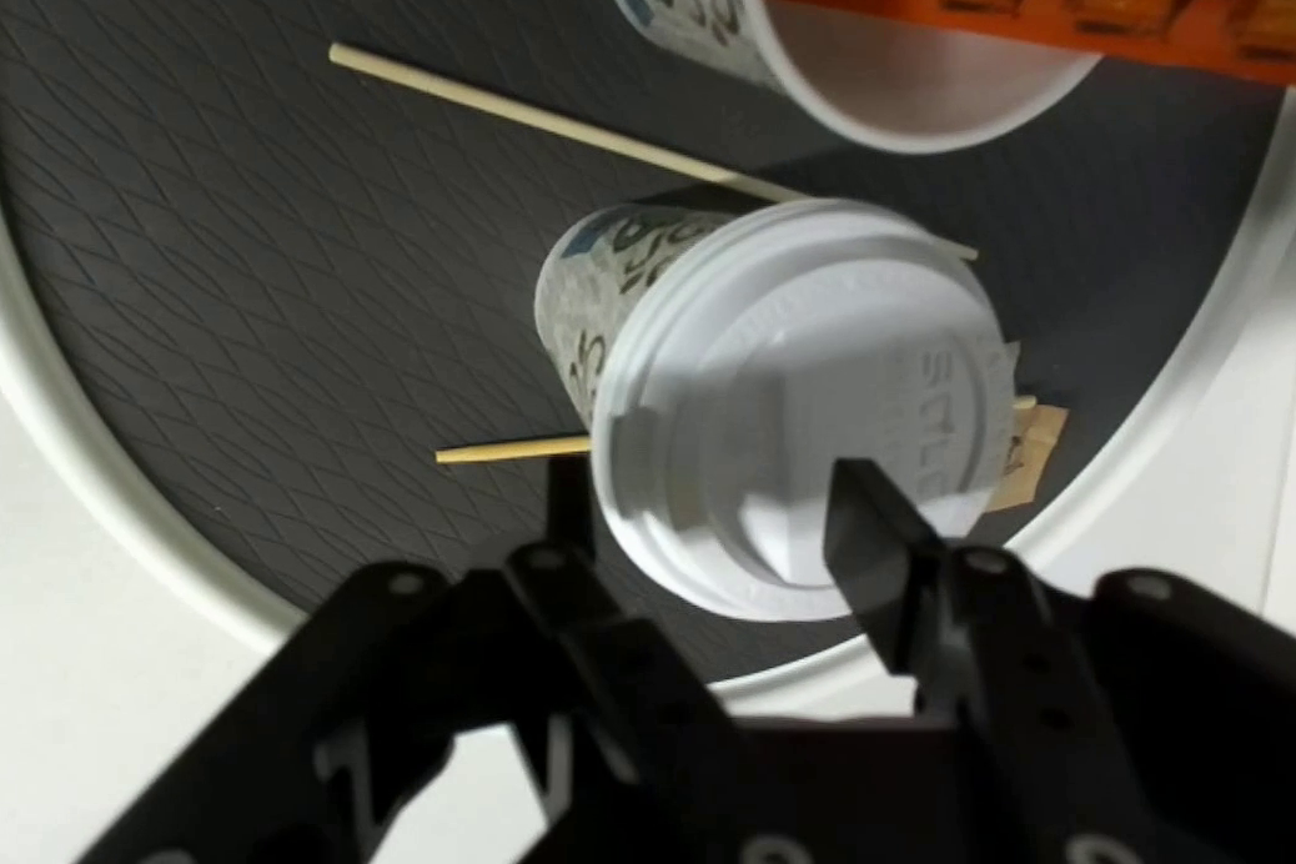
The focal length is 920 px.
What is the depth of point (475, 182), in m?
0.266
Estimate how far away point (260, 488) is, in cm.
28.7
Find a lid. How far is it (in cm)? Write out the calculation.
Pixel: (805, 356)
Endpoints: (616, 536), (979, 286)
Size in the image = √((979 − 616)² + (536 − 286)²) = 441 px
Real size ≈ 8.5 cm
Distance = focal length × real size / size in the image = 920 × 8.5 / 441 = 17.7 cm
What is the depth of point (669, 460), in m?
0.174
